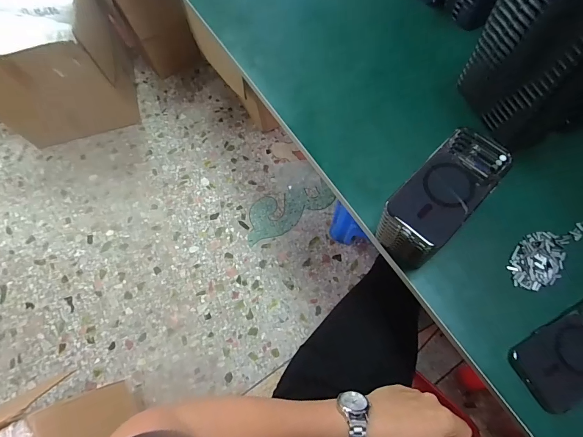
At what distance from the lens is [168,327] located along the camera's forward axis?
117.3cm

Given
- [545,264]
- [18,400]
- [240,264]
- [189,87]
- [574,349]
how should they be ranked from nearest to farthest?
[574,349] → [545,264] → [18,400] → [240,264] → [189,87]

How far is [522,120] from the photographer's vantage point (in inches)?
17.10

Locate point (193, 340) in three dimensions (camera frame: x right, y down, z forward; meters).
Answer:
(-0.324, 0.406, 1.144)

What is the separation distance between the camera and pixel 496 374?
0.369 meters

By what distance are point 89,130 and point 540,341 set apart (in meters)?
1.676

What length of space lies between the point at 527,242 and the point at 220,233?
1.034 meters

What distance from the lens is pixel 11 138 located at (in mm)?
1591

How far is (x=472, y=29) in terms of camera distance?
1.815ft

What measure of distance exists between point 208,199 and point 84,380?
72.2cm

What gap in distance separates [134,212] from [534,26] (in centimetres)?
133.6

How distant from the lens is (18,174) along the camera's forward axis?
148.5 cm

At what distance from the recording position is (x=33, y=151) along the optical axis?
153.1 centimetres

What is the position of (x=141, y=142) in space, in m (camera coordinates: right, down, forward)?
(-0.630, -0.320, 1.469)

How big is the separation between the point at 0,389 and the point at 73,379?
0.246 metres

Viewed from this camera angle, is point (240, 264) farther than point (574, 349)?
Yes

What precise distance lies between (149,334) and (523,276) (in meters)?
1.132

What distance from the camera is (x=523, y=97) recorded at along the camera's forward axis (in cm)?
41.7

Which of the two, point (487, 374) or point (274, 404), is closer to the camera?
point (274, 404)

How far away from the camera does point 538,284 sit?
400 mm

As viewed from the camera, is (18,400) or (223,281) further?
(223,281)

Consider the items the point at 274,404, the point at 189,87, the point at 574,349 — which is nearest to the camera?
the point at 274,404

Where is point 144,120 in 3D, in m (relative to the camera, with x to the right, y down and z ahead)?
(-0.635, -0.428, 1.509)
